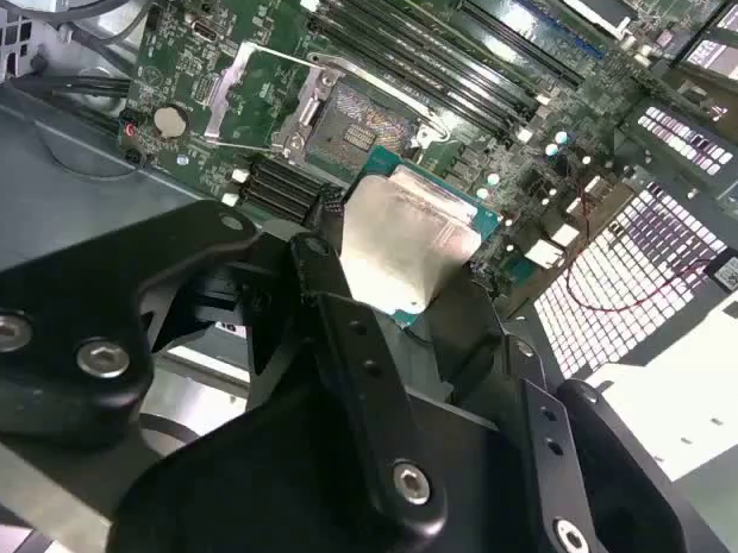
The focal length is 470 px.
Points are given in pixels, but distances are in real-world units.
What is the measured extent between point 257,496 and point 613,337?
25.6 cm

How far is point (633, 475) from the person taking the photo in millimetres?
91

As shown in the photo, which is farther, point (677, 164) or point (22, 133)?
point (22, 133)

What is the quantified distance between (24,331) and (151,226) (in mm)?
35

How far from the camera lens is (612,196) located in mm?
311

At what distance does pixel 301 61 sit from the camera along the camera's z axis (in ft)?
0.852

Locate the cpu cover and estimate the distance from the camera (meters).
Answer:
[254, 85], 0.294 meters

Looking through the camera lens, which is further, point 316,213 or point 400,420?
point 316,213

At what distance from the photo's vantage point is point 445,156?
319 mm

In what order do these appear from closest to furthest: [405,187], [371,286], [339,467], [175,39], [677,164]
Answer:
[339,467] < [405,187] < [371,286] < [677,164] < [175,39]

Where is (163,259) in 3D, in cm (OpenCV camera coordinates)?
(-3.6, -0.3, 8.2)

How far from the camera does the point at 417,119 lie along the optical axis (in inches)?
11.90

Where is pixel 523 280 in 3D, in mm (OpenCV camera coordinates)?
(118, 3, 362)

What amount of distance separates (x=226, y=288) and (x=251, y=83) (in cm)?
23.1

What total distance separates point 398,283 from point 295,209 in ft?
0.673

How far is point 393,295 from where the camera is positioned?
158 millimetres

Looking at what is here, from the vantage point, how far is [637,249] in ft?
0.904

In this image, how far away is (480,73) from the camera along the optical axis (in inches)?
11.24
